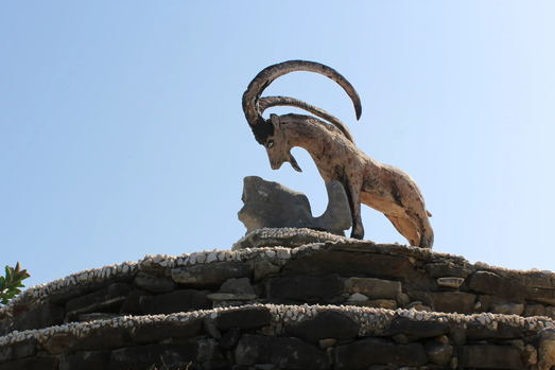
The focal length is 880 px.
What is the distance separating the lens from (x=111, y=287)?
695 cm

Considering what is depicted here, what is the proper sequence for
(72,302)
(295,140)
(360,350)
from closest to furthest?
1. (360,350)
2. (72,302)
3. (295,140)

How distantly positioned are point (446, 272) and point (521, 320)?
83 cm

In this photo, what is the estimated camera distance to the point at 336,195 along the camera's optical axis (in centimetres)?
928

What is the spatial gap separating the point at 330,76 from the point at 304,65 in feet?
1.40

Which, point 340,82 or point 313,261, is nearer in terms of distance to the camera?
point 313,261

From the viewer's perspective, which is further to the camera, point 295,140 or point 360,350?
point 295,140

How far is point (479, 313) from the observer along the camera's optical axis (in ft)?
22.5

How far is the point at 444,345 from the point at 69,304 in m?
3.02

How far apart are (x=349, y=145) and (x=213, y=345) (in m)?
4.14

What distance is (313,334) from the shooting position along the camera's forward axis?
6.10 meters

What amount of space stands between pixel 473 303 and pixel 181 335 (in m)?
2.35

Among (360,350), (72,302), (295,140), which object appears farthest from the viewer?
(295,140)

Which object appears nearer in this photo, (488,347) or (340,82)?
(488,347)

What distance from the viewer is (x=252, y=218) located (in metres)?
9.18

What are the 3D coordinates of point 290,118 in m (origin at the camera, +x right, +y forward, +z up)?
(0.14, 9.76, 0.73)

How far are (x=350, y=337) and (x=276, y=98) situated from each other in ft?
14.1

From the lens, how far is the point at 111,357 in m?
6.25

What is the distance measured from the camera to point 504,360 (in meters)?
6.20

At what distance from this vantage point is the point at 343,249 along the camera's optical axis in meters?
6.93

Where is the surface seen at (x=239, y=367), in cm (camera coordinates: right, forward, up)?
(-26, 606, -126)

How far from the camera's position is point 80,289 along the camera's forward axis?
23.6ft

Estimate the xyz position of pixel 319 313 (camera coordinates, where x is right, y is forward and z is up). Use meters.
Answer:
(0.30, 6.18, -0.90)
